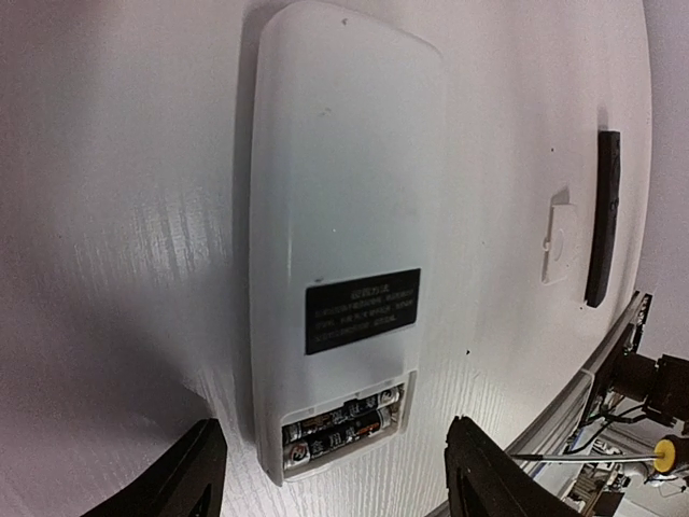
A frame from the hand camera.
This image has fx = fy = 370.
depth check: pixel <129, 204> beyond pixel <518, 114>? Answer yes or no. Answer: no
How far back from the lens is the white remote control at <345, 194>? Tell me briefly. Answer: 8.2 centimeters, roughly.
